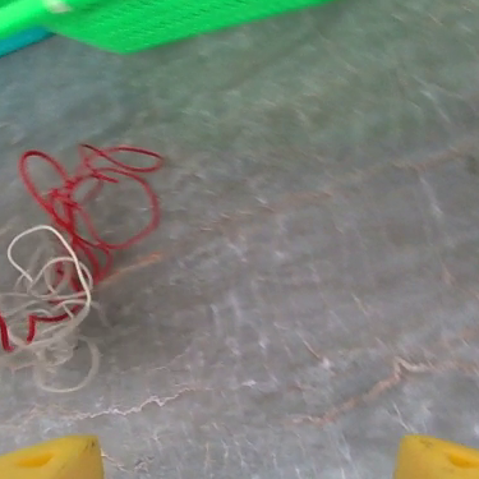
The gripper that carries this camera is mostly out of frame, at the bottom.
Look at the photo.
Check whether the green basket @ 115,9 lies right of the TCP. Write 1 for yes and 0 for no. 0
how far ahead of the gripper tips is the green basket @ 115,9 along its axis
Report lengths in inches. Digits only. 8.6
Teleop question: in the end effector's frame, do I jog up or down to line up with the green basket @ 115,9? up
